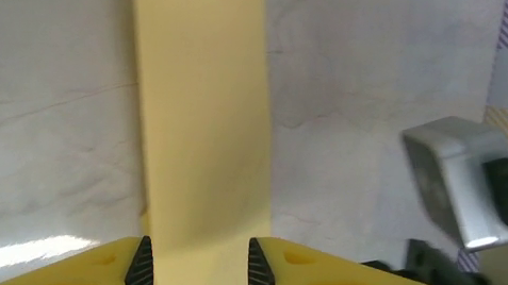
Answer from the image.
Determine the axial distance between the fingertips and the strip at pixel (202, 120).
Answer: 12.0 cm ahead.
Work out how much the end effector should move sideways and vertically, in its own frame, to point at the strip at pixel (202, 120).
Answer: Move 0.3 cm to the right and 3.1 cm down.
